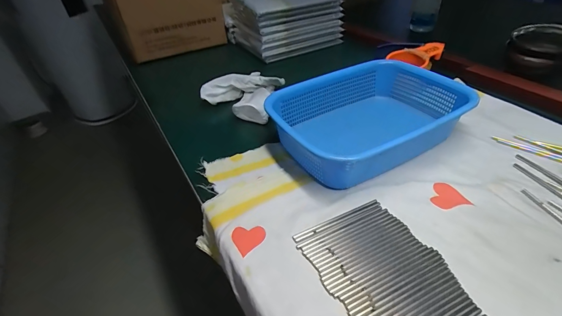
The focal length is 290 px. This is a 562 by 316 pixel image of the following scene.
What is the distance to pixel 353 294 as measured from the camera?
28.8 cm

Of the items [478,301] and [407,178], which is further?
[407,178]

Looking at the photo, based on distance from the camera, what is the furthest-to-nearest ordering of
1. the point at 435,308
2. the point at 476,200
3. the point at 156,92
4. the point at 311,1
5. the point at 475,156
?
the point at 156,92 → the point at 311,1 → the point at 475,156 → the point at 476,200 → the point at 435,308

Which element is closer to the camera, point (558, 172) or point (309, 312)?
point (309, 312)

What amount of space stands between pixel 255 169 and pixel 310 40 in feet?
1.540

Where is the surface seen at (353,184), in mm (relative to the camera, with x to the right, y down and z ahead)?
(97, 36, 393)

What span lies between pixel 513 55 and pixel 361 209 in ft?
1.606

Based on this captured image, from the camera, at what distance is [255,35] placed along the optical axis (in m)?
0.701

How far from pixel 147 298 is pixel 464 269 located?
0.890 metres

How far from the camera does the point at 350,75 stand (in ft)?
1.725

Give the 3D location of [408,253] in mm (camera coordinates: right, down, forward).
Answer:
(138, 103, 318)

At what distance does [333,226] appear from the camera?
34.6 cm

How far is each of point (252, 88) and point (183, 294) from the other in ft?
2.238

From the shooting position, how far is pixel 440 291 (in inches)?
11.21

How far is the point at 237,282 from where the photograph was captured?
32.2 cm

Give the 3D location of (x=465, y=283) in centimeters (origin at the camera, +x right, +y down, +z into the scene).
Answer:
(18.0, 12.3, 28.8)

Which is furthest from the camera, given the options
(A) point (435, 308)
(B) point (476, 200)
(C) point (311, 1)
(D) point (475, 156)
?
(C) point (311, 1)

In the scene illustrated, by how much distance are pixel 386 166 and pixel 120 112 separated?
1.927 meters

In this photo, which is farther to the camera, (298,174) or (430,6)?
(430,6)

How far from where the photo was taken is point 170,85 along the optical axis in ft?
2.685

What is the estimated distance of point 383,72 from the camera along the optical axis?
0.541 metres

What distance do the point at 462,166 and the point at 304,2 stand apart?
1.719 ft

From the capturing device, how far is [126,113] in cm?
188.2
